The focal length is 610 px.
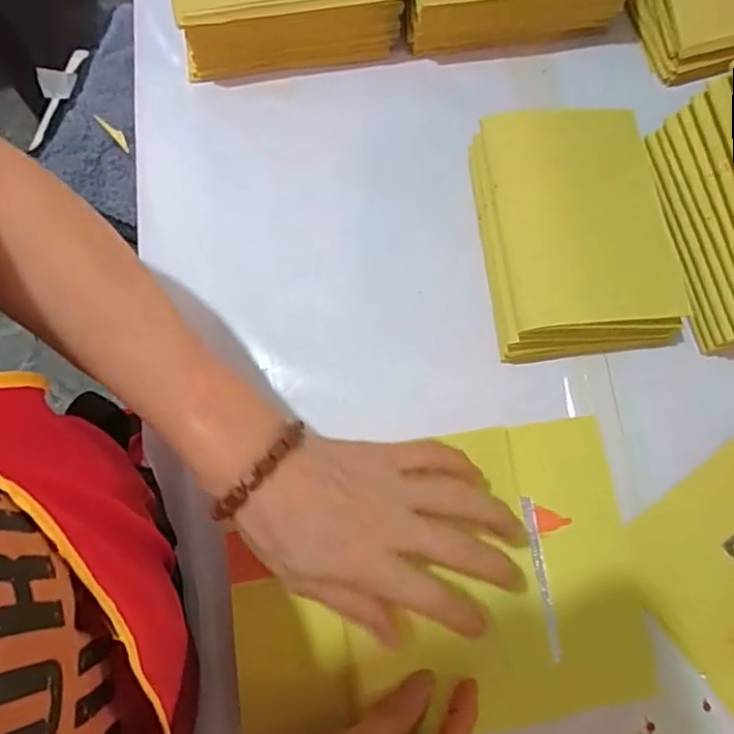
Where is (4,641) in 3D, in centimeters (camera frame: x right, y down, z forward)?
(-8.9, 6.7, 15.0)

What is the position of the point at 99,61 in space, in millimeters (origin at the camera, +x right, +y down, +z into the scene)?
(-308, -352, 705)

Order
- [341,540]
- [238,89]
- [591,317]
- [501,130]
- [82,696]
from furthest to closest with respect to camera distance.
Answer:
[238,89] > [501,130] > [591,317] > [341,540] > [82,696]

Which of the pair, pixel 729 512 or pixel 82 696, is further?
pixel 729 512

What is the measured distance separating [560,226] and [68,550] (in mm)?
341

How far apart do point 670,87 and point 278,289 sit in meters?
0.357

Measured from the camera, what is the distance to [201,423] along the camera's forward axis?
287 millimetres

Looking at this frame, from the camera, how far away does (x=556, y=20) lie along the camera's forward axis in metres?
0.477

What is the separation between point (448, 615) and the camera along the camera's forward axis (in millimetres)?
291

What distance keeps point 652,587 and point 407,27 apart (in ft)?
1.435

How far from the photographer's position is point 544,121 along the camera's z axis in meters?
0.420

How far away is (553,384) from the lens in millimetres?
436

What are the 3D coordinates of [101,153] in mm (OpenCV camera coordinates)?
(-293, -236, 677)

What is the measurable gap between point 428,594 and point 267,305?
0.774 feet

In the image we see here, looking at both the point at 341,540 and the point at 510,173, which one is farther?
the point at 510,173

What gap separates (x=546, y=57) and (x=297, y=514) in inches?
16.94

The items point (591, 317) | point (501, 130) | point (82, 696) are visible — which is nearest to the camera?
point (82, 696)

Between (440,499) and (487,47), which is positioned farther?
(487,47)

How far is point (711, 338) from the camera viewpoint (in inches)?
16.19

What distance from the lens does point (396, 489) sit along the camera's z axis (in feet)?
0.969

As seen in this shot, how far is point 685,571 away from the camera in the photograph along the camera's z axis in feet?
1.280

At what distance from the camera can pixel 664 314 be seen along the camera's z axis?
1.262 feet

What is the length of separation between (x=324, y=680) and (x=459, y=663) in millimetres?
75
